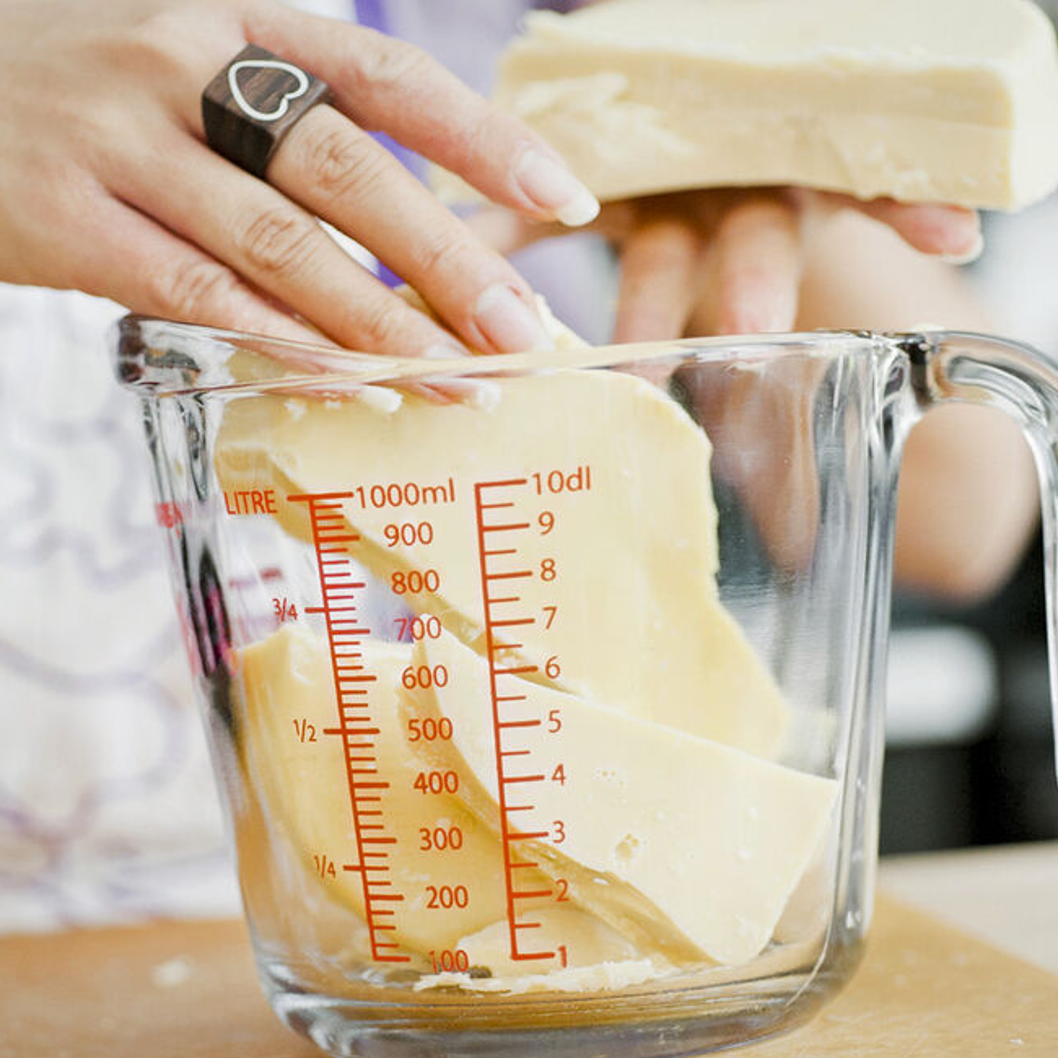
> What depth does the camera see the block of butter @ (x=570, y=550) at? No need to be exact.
Roughly 0.40 m.
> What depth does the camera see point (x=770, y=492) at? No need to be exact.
Roughly 0.41 m.
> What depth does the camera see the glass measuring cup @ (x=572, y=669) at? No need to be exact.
Roughly 0.40 m.
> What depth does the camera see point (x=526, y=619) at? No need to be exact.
Roughly 0.40 m.
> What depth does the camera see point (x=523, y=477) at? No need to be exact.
Roughly 0.40 m.
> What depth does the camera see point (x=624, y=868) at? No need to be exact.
Roughly 0.40 m.
